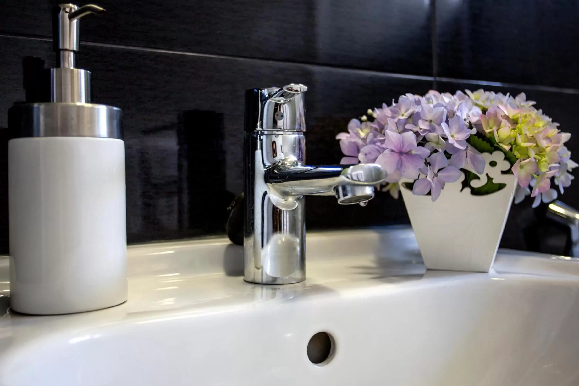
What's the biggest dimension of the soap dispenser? around 19.5 centimetres
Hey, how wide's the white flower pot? around 9.7 centimetres
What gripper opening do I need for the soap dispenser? around 7.2 centimetres
